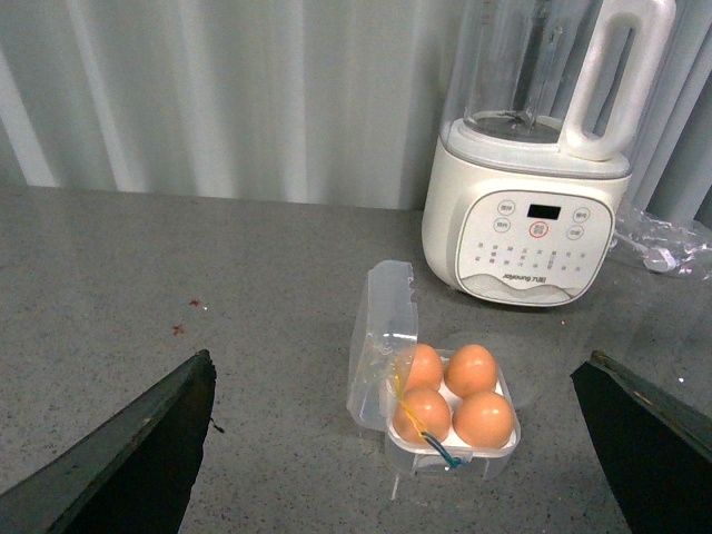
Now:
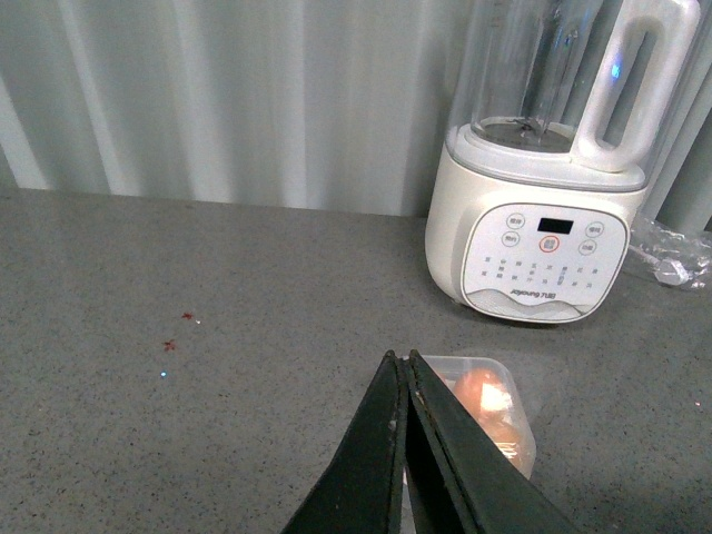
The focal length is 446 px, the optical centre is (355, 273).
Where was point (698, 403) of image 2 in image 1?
[681, 379]
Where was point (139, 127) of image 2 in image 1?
[145, 125]
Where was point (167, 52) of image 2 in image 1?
[172, 53]
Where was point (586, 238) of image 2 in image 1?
[574, 223]
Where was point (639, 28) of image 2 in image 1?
[620, 24]
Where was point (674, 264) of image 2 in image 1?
[662, 251]
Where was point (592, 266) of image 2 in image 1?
[580, 250]
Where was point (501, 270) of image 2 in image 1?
[493, 256]
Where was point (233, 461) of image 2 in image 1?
[241, 432]
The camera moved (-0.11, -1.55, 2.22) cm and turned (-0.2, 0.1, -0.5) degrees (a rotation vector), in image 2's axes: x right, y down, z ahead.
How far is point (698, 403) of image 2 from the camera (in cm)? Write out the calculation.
Match in image 1: (681, 379)
Lens distortion: small
Corrected for the turn = (681, 379) rotated by (0.2, -0.1, 0.5) degrees = (679, 380)
Disparity in y = 380 - 403 = -23 px
Pixels from centre = 380 - 273 = 107 px
Depth = (focal length × move down - pixels from centre × move ahead) / disparity = (446 × (-1.55) - 107 × 2.22) / (-23) = (-691.3 - 237.54) / (-23) = -928.84 / (-23) = 40.4 cm
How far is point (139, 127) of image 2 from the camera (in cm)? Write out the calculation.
Match in image 1: (145, 125)
Lens distortion: small
Corrected for the turn = (145, 125) rotated by (0.2, -0.1, 0.5) degrees = (145, 121)
Disparity in x = 145 - 139 = 6 px, too small to triangulate
Depth by eye ≈ 66.1 cm
